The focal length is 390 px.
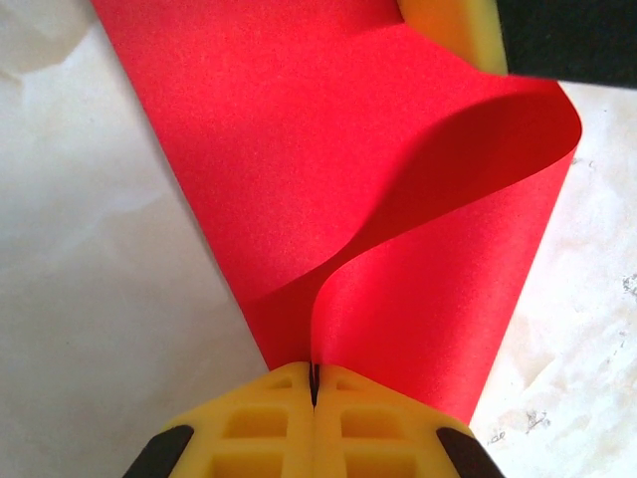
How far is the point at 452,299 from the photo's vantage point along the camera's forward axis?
0.342 ft

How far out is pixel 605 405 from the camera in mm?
136

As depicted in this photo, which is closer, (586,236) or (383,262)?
(383,262)

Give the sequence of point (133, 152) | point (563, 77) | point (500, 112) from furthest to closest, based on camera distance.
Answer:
point (500, 112) > point (133, 152) > point (563, 77)

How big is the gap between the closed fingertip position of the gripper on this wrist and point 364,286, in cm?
2.7

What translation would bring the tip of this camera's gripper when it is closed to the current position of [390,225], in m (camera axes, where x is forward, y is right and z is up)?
(0.003, 0.019, 0.038)

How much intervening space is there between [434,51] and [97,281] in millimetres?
92

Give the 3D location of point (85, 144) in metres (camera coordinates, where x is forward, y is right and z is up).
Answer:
(0.074, -0.043, 0.019)

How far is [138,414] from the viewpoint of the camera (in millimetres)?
84

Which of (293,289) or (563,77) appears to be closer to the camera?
(563,77)

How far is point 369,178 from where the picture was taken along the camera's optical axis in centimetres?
9.3

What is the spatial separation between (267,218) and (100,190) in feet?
0.110

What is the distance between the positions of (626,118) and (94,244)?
152mm

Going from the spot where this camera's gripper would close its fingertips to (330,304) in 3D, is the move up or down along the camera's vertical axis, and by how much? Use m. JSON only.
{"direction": "up", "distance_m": 0.020}

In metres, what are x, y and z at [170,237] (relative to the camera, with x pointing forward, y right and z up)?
(0.082, -0.029, 0.001)

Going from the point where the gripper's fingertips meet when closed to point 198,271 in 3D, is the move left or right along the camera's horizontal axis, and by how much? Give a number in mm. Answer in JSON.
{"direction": "left", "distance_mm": 25}

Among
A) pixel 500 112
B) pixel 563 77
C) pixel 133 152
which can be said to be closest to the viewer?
pixel 563 77

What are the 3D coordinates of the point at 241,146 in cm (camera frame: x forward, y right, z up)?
(8.1, -1.5, 2.0)

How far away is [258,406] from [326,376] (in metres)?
0.017

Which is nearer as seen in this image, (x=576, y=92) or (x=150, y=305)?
(x=150, y=305)

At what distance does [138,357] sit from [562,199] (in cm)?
12.3

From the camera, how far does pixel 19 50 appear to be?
0.226ft

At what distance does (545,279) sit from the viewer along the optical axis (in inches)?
4.65

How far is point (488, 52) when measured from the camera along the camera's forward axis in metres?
0.062

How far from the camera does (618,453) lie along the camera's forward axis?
14.1 centimetres

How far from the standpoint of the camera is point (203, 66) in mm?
76

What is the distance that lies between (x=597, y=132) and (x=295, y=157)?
9.7 centimetres
